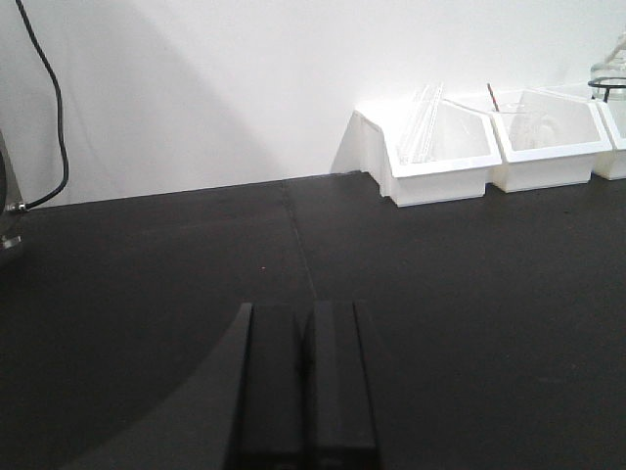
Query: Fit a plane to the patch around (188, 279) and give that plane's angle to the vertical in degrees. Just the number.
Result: 90
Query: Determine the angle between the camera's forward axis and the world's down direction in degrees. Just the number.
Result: 66
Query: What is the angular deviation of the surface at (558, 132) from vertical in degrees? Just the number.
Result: 9
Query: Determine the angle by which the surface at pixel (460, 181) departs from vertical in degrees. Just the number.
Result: 13
